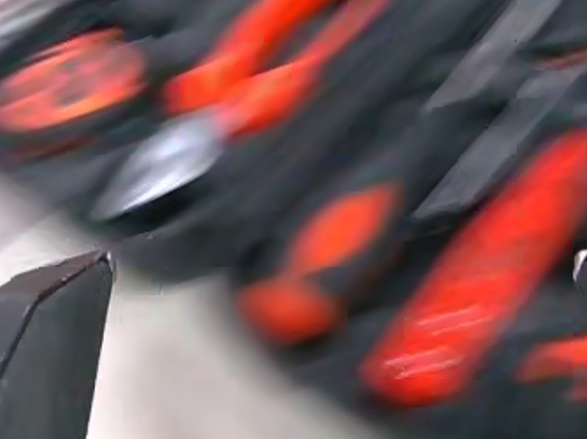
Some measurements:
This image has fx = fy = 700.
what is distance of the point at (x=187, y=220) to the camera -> 200 mm.
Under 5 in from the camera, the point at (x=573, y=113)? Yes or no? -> No.
